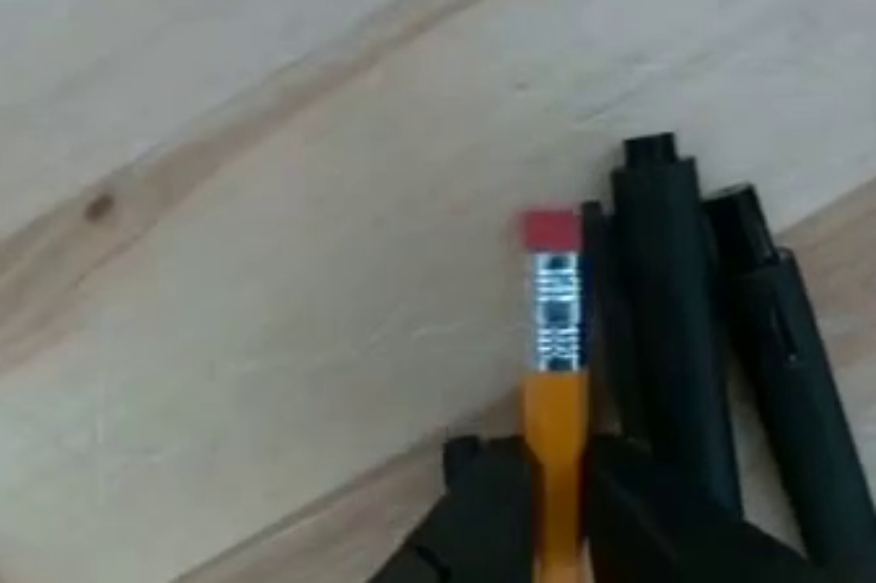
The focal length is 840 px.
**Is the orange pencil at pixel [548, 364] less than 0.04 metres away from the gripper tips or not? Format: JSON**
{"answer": true}

